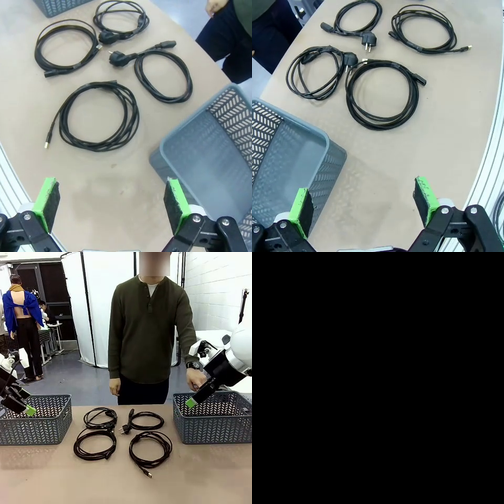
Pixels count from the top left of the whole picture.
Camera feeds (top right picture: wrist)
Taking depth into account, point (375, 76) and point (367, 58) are 5 cm apart.
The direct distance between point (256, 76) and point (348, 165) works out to 173 cm.
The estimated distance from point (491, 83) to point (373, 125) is 30 cm.
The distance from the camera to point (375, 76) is 44 cm.
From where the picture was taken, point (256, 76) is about 156 cm away.
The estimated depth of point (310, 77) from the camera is 47 cm.
